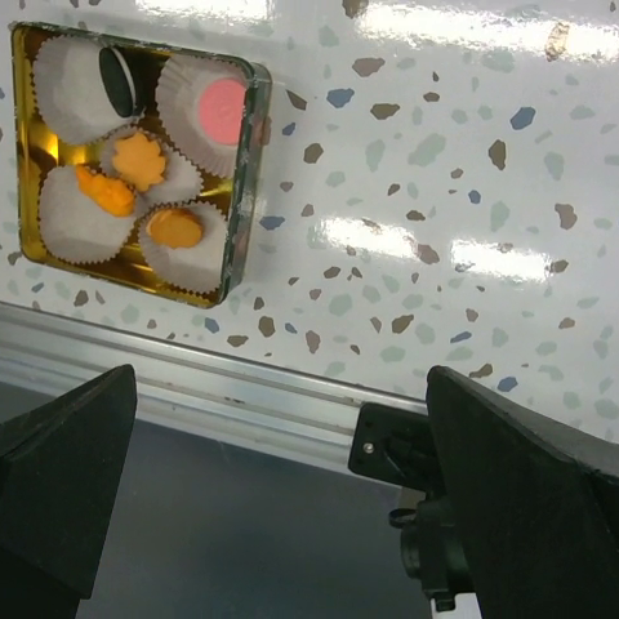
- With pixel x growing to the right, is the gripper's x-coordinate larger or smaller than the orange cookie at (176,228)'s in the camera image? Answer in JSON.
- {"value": "larger"}
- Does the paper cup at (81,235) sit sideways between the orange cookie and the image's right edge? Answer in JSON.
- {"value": "no"}
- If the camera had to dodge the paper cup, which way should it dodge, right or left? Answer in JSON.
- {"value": "right"}
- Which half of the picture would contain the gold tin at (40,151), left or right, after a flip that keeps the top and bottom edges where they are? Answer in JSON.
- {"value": "right"}
